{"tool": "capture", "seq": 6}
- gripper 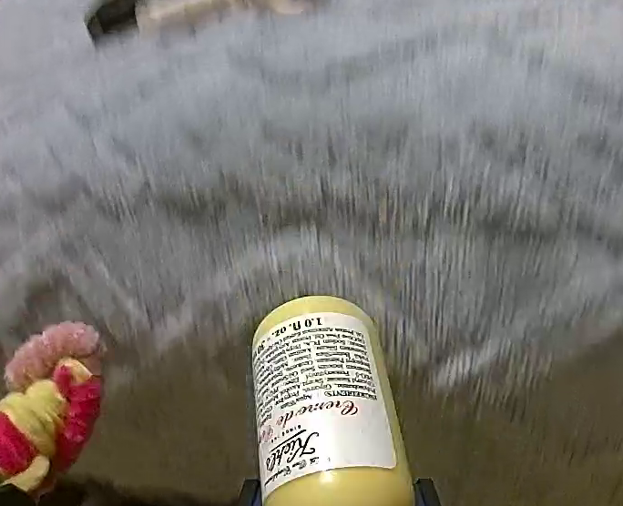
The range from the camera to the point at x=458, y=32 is 7.1 inches.
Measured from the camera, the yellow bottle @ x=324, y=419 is 3.8 inches away.
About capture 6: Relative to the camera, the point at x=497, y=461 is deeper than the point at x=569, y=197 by 1.1 inches.
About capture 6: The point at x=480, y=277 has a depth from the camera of 5.7 inches.
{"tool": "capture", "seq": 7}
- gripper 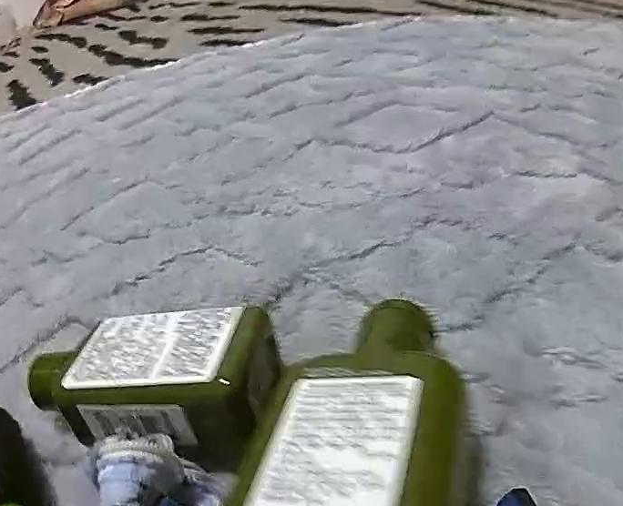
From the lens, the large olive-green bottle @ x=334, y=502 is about 3.9 inches away.
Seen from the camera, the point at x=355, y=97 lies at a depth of 13.7 inches.
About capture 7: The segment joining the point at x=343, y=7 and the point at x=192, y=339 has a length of 23.9 inches.
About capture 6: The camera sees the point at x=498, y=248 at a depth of 5.6 inches.
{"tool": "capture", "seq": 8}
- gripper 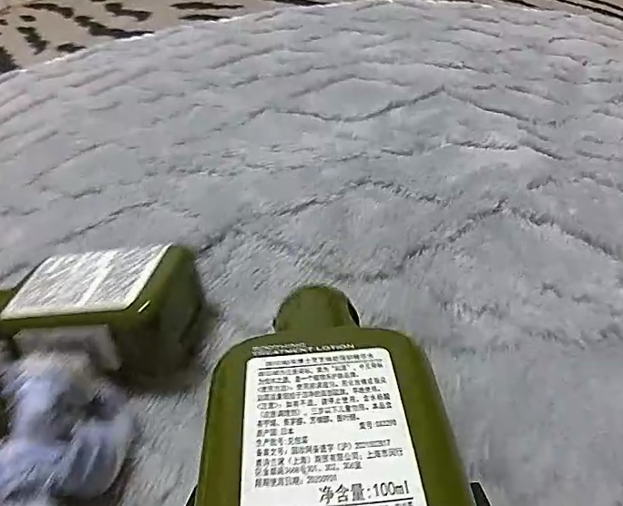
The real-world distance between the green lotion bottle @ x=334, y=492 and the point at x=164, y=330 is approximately 3.4 inches.
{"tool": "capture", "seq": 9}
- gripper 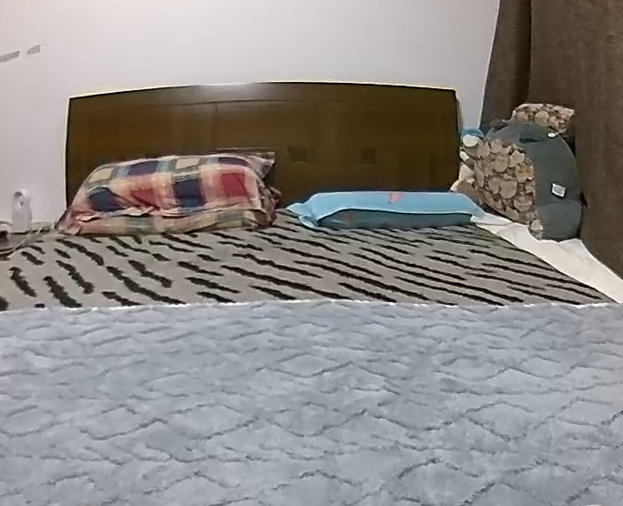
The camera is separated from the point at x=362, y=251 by 53.4 inches.
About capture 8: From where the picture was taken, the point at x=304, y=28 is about 18.0 inches away.
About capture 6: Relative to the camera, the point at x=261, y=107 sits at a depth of 7.0 inches.
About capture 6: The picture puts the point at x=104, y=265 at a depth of 7.2 inches.
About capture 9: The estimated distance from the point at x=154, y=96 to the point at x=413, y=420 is 70.8 inches.
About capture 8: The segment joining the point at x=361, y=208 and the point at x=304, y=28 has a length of 11.6 inches.
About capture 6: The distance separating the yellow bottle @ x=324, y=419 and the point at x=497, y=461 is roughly 3.8 inches.
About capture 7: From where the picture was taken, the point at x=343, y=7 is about 25.9 inches away.
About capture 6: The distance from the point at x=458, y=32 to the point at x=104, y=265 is 5.7 inches.
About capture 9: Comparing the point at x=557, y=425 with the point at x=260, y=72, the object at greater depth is the point at x=260, y=72.
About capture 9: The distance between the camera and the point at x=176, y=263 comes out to 50.1 inches.
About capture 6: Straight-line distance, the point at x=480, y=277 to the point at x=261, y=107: 3.4 inches.
